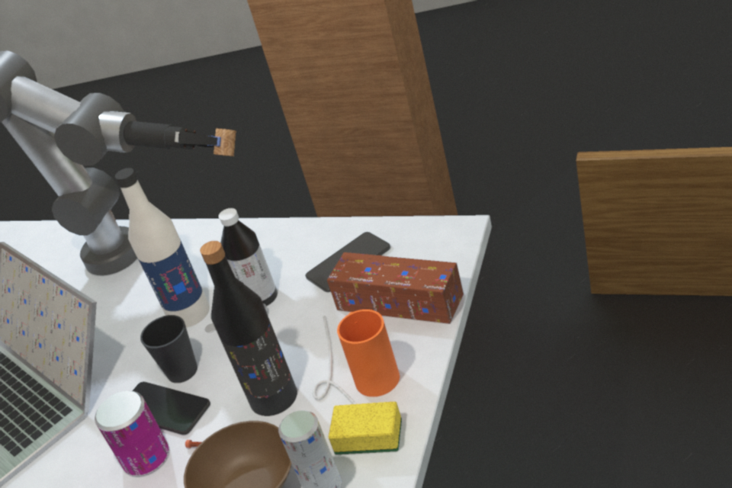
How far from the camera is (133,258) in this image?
6.045 feet

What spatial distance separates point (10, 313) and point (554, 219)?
1868mm

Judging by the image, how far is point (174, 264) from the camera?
1588 mm

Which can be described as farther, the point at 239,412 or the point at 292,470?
the point at 239,412

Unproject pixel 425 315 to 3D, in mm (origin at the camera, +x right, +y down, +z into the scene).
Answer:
(94, 112, 1529)

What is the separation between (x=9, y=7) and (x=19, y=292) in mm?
3227

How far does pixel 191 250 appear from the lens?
183.6 centimetres

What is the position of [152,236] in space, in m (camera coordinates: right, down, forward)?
(-0.341, -0.012, 1.547)

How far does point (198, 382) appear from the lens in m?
1.549

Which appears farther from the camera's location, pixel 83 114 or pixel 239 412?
pixel 83 114

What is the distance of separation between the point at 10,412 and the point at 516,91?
259.8 cm

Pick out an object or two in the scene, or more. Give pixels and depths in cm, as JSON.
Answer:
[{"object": "bottle", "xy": [248, 338], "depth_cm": 135.9}]

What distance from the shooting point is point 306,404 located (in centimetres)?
145.8

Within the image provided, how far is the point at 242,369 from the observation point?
4.586 ft

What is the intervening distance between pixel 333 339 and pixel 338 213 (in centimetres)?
144.4

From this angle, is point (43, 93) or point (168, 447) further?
point (43, 93)

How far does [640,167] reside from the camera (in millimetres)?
2459

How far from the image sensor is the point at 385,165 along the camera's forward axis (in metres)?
2.805
